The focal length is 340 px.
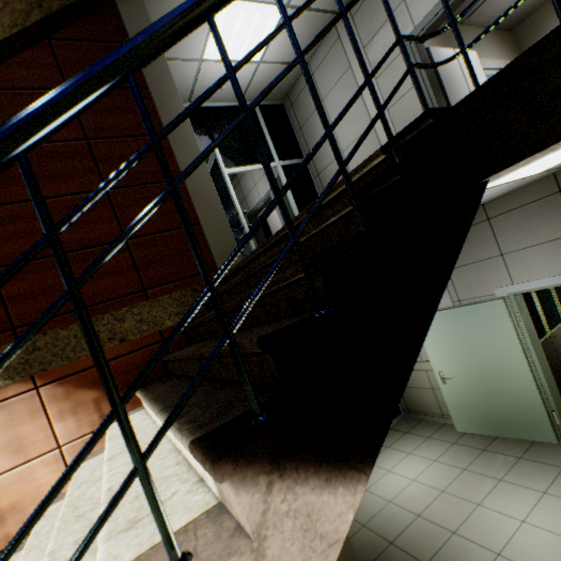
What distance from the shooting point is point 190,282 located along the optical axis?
345 centimetres

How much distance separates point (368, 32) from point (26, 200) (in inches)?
193

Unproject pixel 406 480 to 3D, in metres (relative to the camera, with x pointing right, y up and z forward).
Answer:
(1.82, -2.89, 4.71)

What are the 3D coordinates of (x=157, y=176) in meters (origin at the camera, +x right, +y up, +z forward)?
(-1.22, 1.03, 3.55)

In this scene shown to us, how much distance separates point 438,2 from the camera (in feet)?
13.5

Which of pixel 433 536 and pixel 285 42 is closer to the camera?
pixel 433 536

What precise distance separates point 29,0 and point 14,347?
12.1 feet

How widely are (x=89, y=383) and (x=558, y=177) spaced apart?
5014 millimetres

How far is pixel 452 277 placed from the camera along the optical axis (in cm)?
495

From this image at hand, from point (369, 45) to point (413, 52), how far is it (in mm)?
817

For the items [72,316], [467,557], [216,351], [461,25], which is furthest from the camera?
[461,25]

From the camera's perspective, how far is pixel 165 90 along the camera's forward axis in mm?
3766

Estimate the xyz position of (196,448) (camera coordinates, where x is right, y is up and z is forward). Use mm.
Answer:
(-198, -398, 799)

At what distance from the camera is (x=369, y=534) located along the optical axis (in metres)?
3.99

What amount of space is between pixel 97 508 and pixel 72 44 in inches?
157

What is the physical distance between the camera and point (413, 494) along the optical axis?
4.38 metres

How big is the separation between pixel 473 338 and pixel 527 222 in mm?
1722

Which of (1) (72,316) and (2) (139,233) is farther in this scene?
(2) (139,233)

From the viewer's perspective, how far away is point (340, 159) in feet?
3.62

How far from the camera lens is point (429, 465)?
4.84 m

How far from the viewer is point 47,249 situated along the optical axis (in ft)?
9.84

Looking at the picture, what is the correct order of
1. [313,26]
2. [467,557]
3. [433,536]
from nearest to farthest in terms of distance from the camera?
[467,557] → [433,536] → [313,26]

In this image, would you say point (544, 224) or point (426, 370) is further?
point (426, 370)
